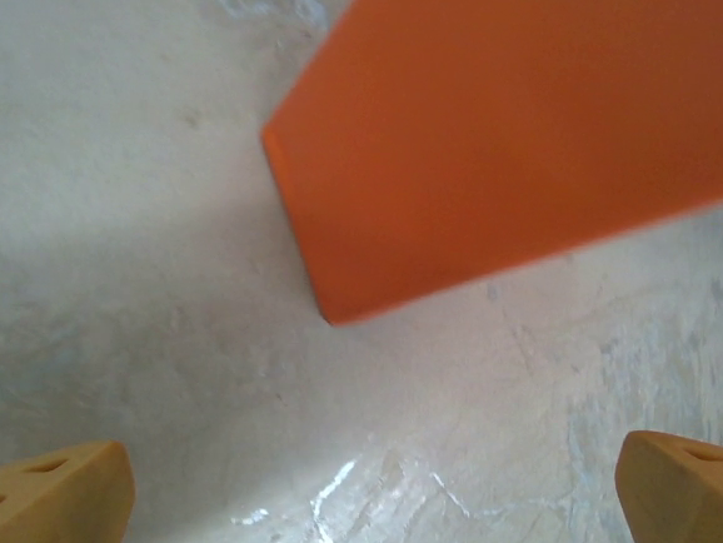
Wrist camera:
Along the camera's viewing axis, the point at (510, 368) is 0.200 meters out.
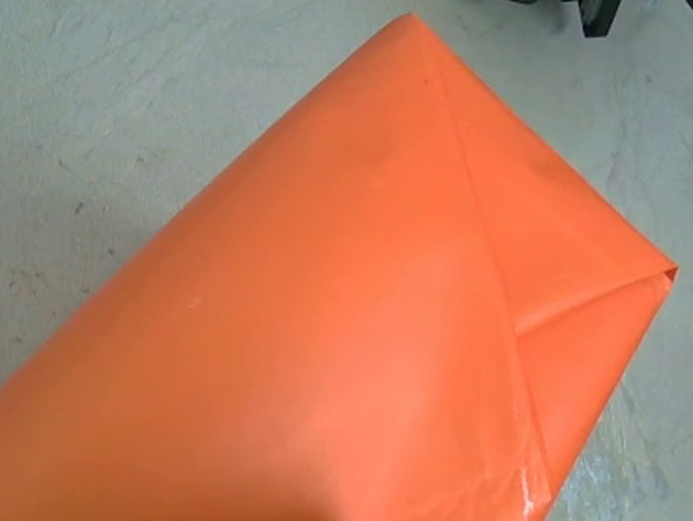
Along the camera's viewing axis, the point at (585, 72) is 0.363 meters out.
